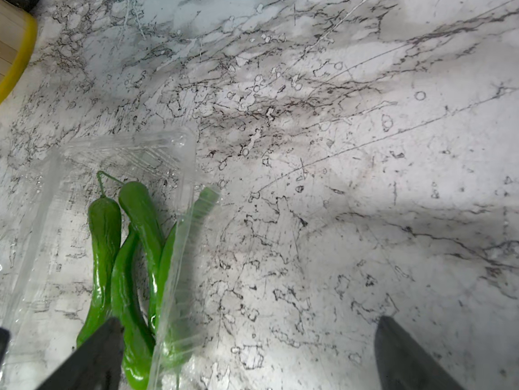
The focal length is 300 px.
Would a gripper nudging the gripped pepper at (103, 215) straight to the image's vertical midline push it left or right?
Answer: right
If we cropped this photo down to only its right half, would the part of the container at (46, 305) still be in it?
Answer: no
